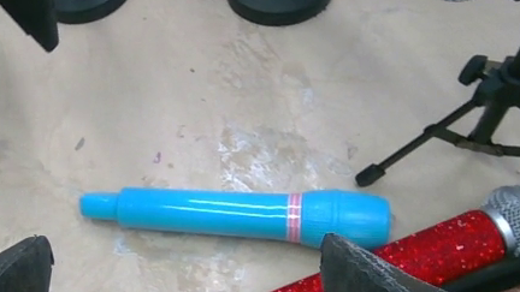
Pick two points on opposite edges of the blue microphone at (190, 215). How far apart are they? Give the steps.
Real span ~ 23.2 cm
Endpoints: (82, 213), (390, 220)
Span in the image = sqrt((390 - 82)**2 + (220 - 213)**2) = 308 px
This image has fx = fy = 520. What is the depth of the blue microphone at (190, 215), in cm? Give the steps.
Depth = focal length * real span / span in the image = 520 * 23.2 / 308 = 39.2 cm
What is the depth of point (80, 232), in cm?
43.1
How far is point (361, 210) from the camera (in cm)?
36.2
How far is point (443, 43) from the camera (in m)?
0.48
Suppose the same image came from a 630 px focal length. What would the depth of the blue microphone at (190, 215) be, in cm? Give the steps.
Depth = focal length * real span / span in the image = 630 * 23.2 / 308 = 47.5 cm
